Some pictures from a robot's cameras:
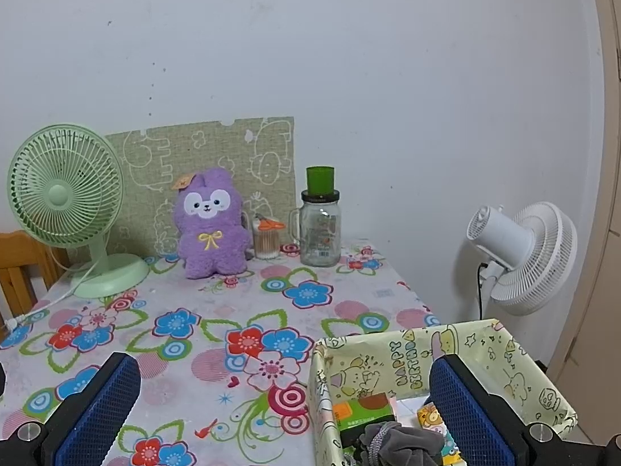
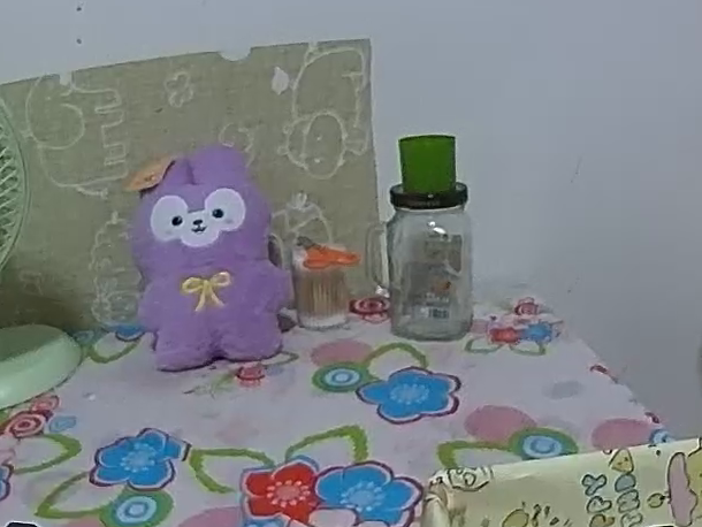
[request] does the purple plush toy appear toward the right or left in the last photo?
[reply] left
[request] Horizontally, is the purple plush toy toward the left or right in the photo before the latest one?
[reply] left
